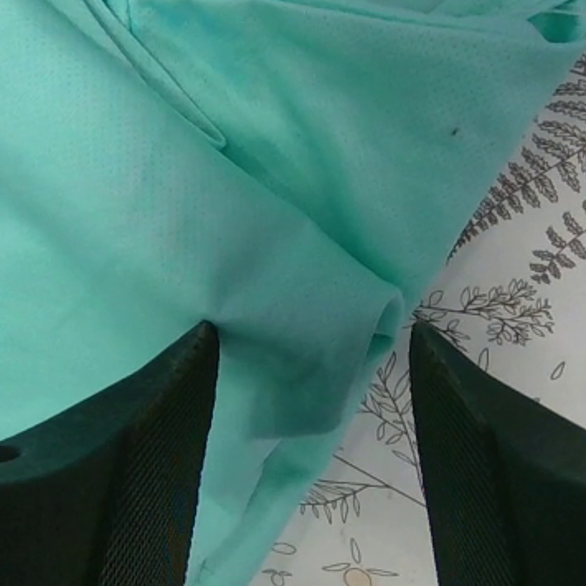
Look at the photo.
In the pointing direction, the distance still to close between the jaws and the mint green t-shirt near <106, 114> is 3.9 cm.
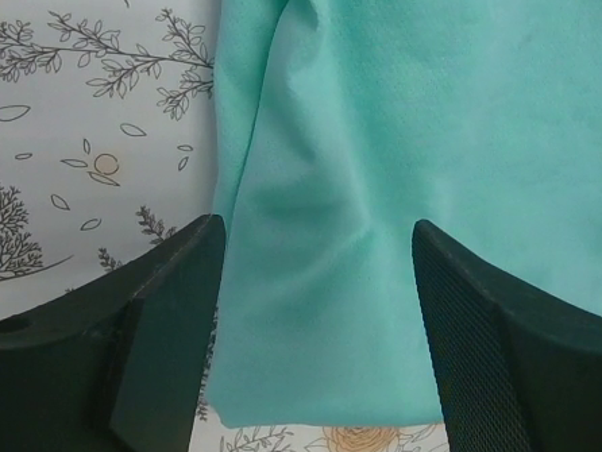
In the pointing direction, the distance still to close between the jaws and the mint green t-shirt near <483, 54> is 6.0 cm.
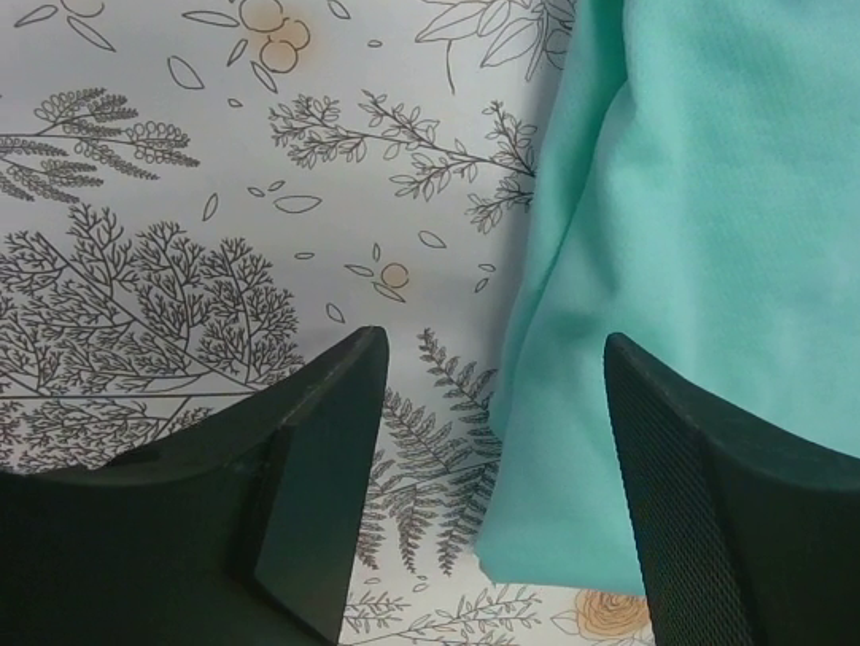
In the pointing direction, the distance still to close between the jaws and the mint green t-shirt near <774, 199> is 3.7 cm.
